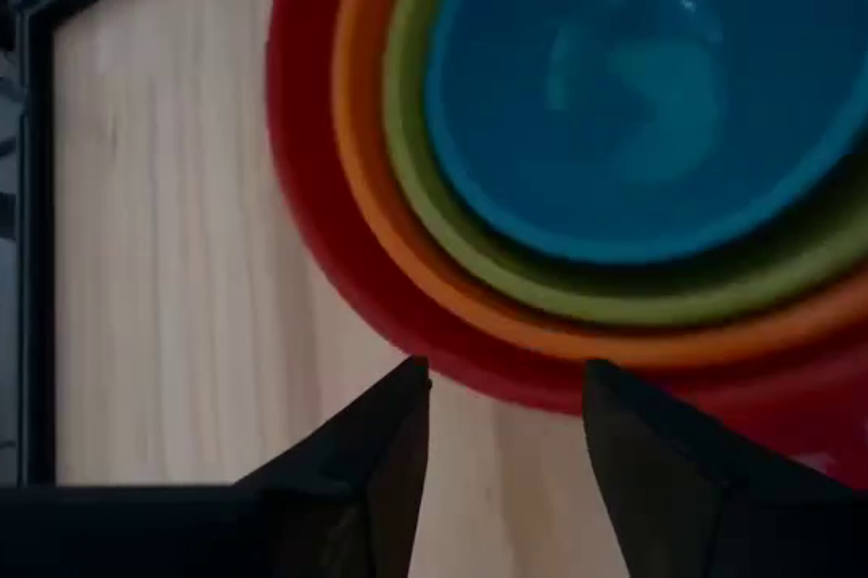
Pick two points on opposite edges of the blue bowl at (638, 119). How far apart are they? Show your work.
Physical size ≈ 13.8 cm
Edges: (429, 132), (860, 132)
Size in the image = 860 - 429 = 431 px
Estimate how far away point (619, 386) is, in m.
0.09
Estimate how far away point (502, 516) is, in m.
0.26
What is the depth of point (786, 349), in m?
0.13
